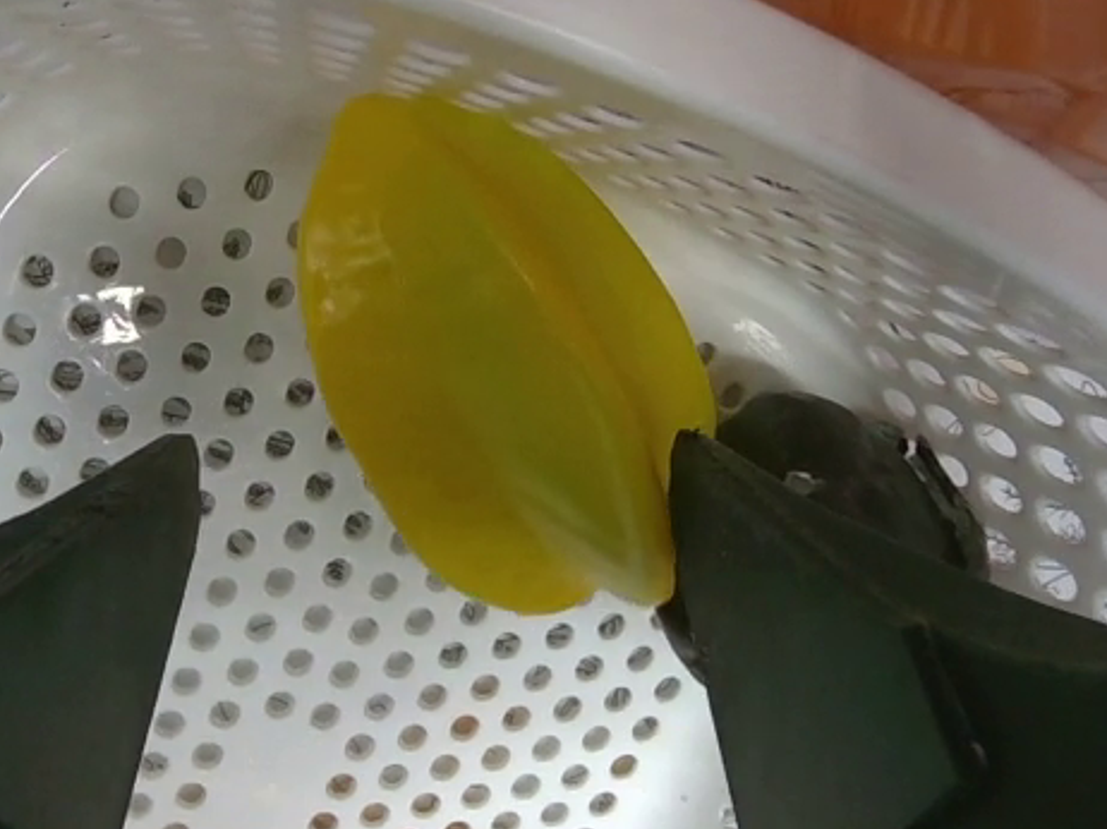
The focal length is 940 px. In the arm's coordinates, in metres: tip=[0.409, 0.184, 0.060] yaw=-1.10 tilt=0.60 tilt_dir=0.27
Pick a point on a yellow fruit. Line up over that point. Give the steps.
Yellow fruit: pixel (513, 377)
Going straight down, the gripper lands at: (432, 455)
Gap right in the image ~ 0.010 m
Gap up in the image ~ 0.017 m
Image right, in the arm's axes = (cos(yaw), sin(yaw)) = (cos(-1.10), sin(-1.10)) = (0.454, -0.891)
Image up, in the arm's axes = (-sin(yaw), cos(yaw)) = (0.891, 0.454)
Move = gap right * image right + gap up * image up = 0.010 * (0.454, -0.891) + 0.017 * (0.891, 0.454) = (0.020, -0.001) m
Goal = tip + move = (0.409, 0.184) + (0.020, -0.001) = (0.429, 0.183) m
Distance to move = sqrt(0.020**2 + (-0.001)**2) = 0.02002 m
Lined up before moving (within 0.02 m)? 0.02002 >= 0.02, so no
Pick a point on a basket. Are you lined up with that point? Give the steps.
Basket: pixel (13, 97)
Going straight down, the gripper lands at: (432, 455)
Gap right in the image ~ -0.064 m
Gap up in the image ~ 0.055 m
Image right, in the arm's axes = (cos(yaw), sin(yaw)) = (cos(-1.10), sin(-1.10)) = (0.454, -0.891)
Image up, in the arm's axes = (-sin(yaw), cos(yaw)) = (0.891, 0.454)
Move = gap right * image right + gap up * image up = -0.064 * (0.454, -0.891) + 0.055 * (0.891, 0.454) = (0.020, 0.082) m
Goal = tip + move = (0.409, 0.184) + (0.020, 0.082) = (0.429, 0.266) m
Distance to move = sqrt(0.020**2 + 0.082**2) = 0.084 m
Lined up (within 0.02 m)? 0.084 >= 0.02, so no
